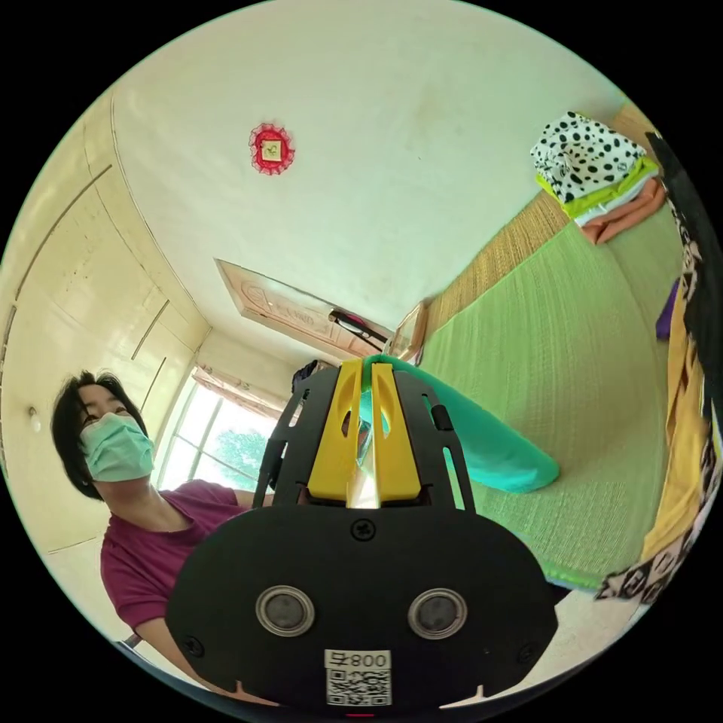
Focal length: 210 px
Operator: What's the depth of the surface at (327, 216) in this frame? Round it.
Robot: around 0.9m
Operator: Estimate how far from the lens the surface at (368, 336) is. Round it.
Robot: around 1.7m
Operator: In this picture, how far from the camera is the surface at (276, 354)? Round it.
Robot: around 3.4m
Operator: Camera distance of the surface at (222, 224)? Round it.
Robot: around 1.1m
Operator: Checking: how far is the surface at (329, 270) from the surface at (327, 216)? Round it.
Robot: around 0.4m
